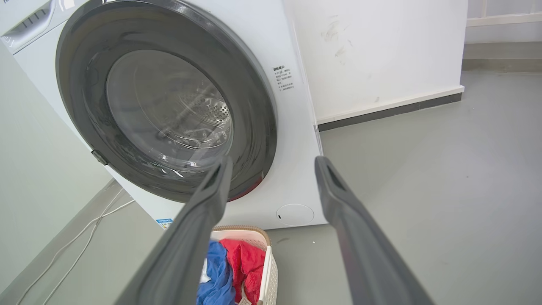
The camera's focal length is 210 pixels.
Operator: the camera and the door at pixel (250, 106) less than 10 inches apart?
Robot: No.
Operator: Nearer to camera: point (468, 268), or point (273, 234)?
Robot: Point (468, 268).
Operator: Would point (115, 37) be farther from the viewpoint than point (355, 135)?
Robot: No.
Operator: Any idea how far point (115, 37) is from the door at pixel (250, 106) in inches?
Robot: 10.3 inches.
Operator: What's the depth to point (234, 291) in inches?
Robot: 20.0 inches.
